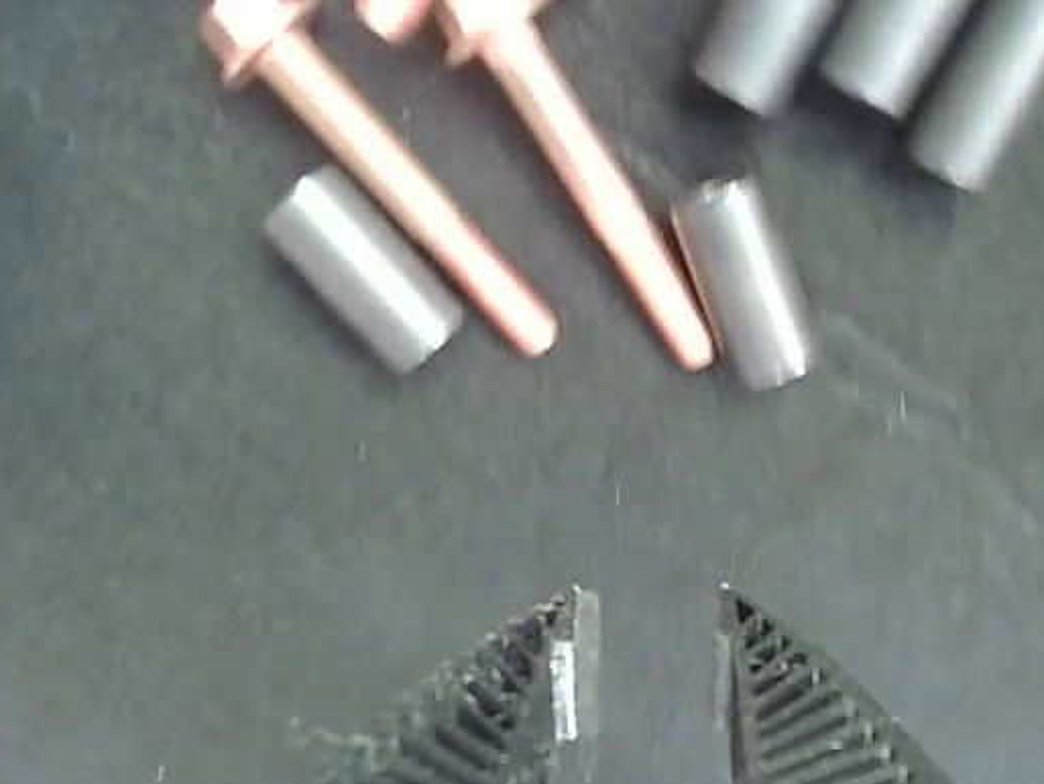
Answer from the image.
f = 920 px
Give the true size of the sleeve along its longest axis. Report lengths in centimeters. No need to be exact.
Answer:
Around 4 cm.
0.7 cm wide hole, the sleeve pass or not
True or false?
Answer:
False.
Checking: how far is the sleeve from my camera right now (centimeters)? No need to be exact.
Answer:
Around 17 cm.
